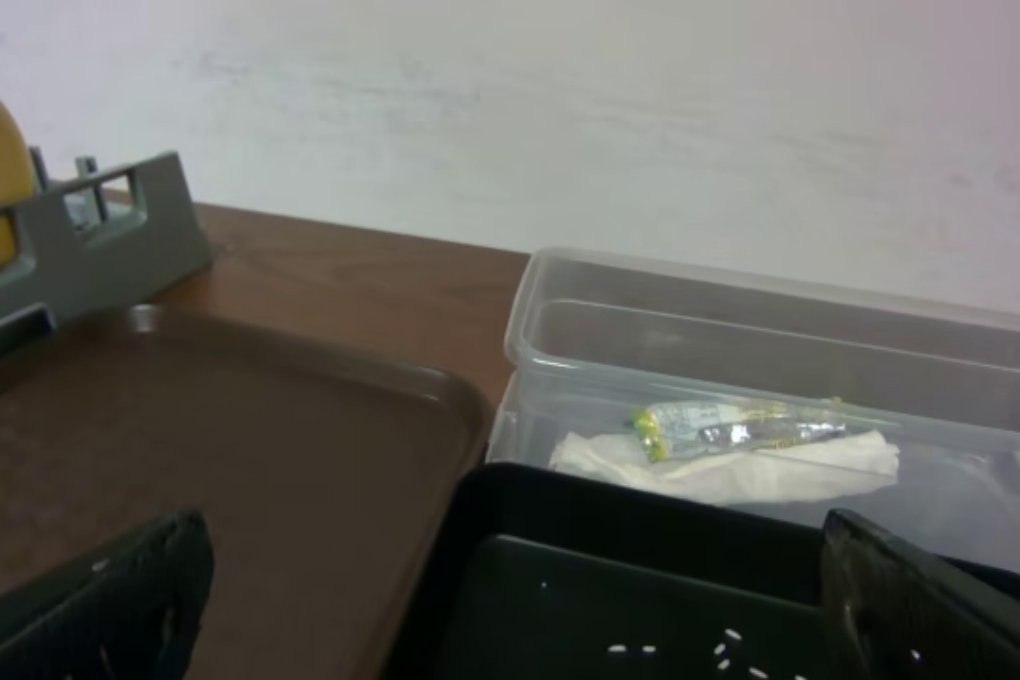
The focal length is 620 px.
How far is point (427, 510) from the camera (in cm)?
31.9
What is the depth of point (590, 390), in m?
0.269
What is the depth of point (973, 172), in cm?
51.5
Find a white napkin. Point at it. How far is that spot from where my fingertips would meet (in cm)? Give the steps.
Where the fingertips would meet: at (503, 562), depth ~ 9.5 cm
White napkin: at (847, 465), depth ~ 33.7 cm
Forward = object depth - fingertip depth = 33.7 - 9.5 = 24.2 cm
Right of the fingertips ~ 19.0 cm
Down from the fingertips ~ 3.6 cm
Total distance = sqrt(forward**2 + right**2 + down**2) = sqrt(24.2**2 + 19.0**2 + 3.6**2) = 31.0 cm
